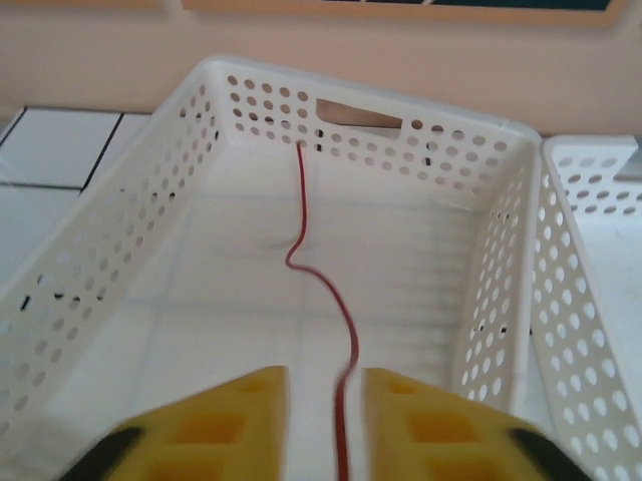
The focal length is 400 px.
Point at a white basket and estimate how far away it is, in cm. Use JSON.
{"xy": [166, 256], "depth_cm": 29.9}
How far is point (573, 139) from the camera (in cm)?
25.7
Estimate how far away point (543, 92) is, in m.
0.348
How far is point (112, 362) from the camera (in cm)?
25.6
